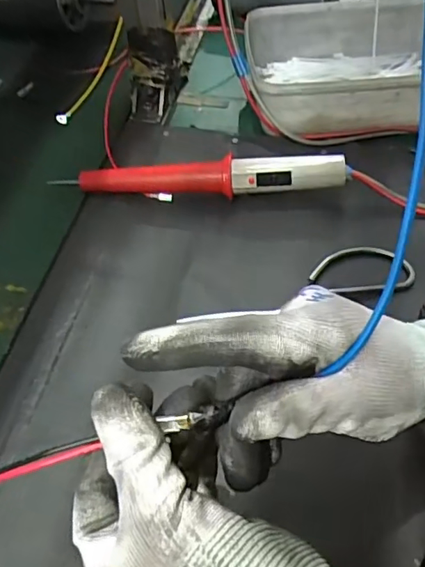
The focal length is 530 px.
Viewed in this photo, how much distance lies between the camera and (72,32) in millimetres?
718

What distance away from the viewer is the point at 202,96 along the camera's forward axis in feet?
2.061

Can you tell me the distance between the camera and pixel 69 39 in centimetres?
72.5

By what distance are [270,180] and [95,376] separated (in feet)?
0.768

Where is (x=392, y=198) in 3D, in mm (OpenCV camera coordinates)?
(168, -79, 493)

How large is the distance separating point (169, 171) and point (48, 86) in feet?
0.877

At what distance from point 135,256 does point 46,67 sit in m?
0.353

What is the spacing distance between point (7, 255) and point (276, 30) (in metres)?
0.390

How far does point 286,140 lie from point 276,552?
434 millimetres

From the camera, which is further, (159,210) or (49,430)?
(159,210)

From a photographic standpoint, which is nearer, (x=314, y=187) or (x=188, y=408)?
(x=188, y=408)

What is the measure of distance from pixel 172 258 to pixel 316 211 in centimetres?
14.3

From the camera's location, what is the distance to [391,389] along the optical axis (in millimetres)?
234

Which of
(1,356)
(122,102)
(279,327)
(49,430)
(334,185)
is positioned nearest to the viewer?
(279,327)

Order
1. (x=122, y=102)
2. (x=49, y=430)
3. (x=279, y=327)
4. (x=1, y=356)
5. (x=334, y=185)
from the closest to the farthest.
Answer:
(x=279, y=327) < (x=49, y=430) < (x=1, y=356) < (x=334, y=185) < (x=122, y=102)

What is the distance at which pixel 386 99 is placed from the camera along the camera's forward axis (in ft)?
1.731

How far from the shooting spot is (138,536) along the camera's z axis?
204 millimetres

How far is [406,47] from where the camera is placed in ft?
2.077

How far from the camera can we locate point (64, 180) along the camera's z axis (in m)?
0.533

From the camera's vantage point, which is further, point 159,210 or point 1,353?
point 159,210

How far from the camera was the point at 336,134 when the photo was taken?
55.9cm

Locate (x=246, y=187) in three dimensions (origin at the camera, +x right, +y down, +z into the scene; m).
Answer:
(0.032, -0.090, 0.496)

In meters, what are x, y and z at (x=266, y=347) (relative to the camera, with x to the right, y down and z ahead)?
(0.023, 0.028, 0.227)
